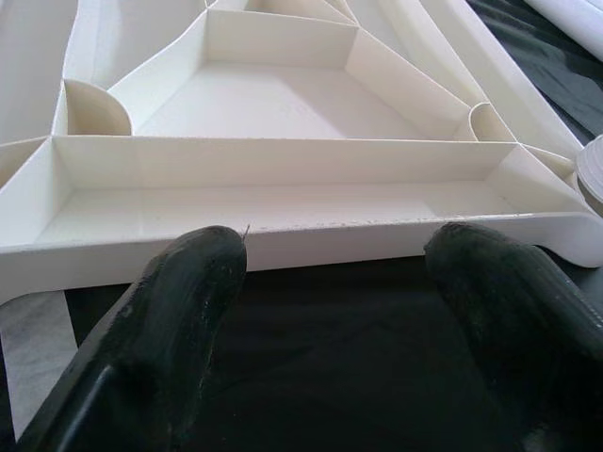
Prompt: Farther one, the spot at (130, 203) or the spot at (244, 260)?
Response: The spot at (130, 203).

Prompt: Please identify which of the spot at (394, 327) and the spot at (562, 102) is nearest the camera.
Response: The spot at (394, 327).

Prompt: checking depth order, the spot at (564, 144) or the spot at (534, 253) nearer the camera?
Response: The spot at (534, 253).

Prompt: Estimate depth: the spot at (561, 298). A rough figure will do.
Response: 6 centimetres.

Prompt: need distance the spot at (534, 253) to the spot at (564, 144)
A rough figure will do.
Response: 24 centimetres.

